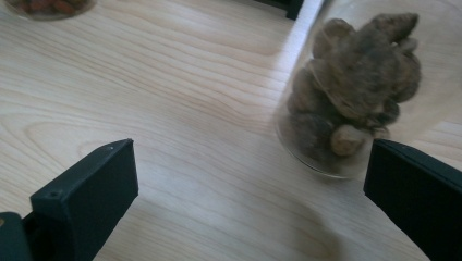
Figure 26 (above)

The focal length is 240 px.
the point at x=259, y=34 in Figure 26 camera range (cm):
19.0
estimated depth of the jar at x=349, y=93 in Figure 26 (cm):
8.6
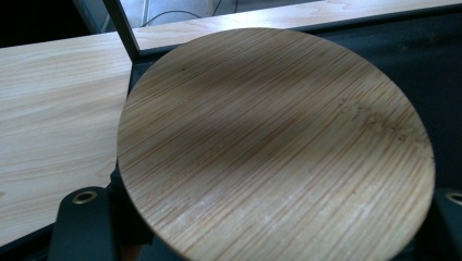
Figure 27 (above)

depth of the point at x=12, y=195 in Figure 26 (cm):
9.9
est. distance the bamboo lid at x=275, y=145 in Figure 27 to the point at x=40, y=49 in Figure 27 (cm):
32.3
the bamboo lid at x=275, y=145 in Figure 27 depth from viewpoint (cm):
6.7
